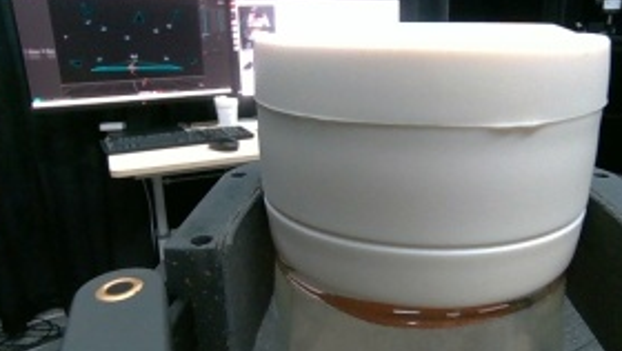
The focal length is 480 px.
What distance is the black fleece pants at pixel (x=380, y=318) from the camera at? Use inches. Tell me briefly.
I don't see the black fleece pants anywhere in the frame.
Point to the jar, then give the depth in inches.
(x=429, y=169), 2.2in
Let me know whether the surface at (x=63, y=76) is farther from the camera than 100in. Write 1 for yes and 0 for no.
0
